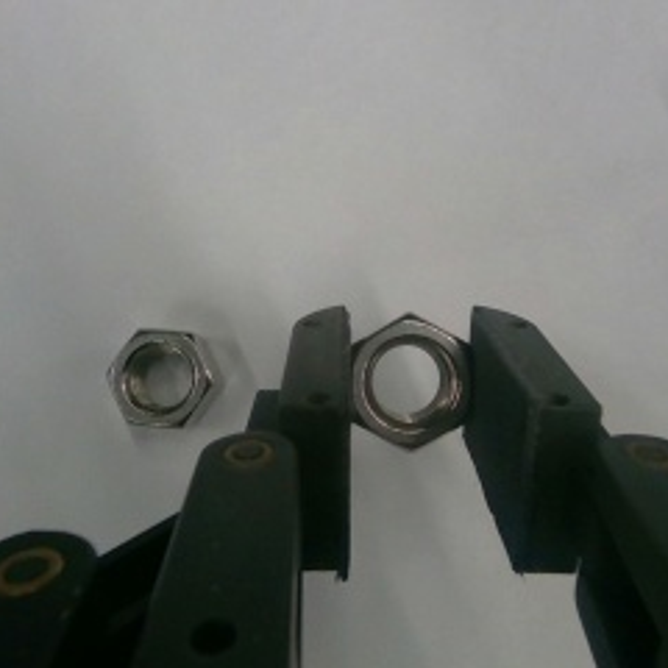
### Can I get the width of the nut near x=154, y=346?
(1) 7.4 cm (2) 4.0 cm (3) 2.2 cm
3

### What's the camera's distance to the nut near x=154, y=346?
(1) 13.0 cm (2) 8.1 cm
1

